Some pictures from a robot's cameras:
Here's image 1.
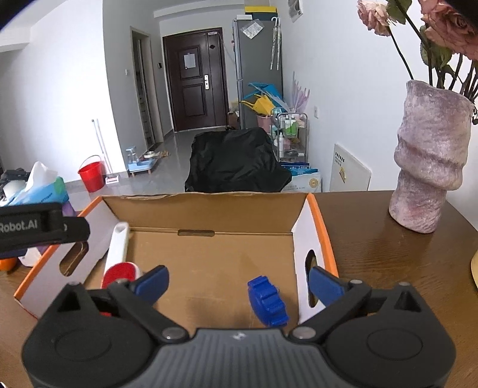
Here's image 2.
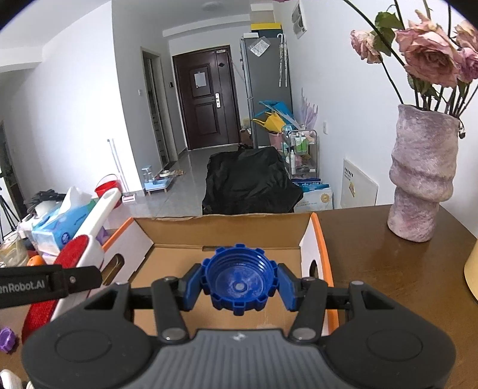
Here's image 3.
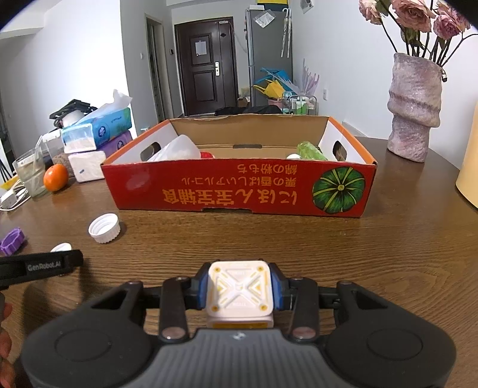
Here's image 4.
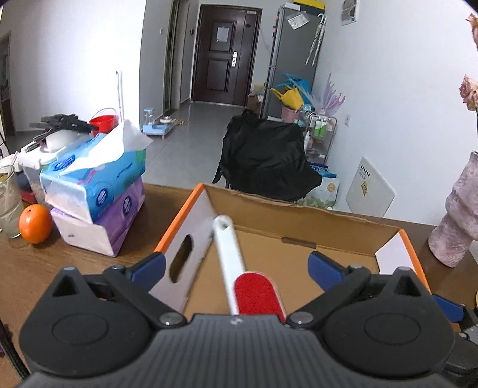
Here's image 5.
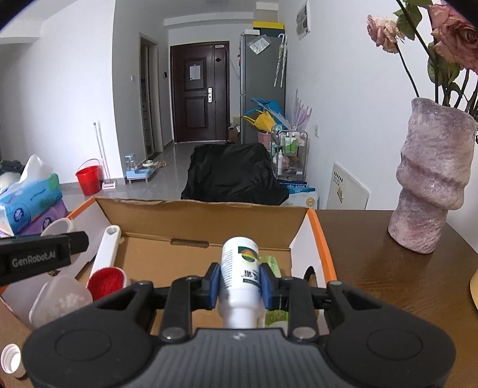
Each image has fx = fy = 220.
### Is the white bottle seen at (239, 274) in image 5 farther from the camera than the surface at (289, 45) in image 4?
no

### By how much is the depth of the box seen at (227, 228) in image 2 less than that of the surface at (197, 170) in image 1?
0.89 m

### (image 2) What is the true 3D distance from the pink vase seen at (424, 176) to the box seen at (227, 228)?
0.35 m

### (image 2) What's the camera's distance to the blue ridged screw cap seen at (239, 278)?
0.14 m

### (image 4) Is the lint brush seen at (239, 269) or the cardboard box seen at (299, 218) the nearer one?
the lint brush

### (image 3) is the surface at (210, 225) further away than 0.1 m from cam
yes

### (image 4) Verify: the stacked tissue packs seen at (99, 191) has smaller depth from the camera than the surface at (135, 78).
yes

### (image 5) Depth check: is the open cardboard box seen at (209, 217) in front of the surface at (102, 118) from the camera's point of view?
yes

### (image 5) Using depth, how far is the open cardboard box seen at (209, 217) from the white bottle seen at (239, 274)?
0.18 m

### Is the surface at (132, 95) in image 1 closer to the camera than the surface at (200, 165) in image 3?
no

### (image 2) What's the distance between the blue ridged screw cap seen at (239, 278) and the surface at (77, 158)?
3.26 m

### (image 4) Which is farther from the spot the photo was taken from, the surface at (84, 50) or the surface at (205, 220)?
the surface at (84, 50)

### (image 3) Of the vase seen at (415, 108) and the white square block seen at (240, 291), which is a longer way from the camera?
the vase

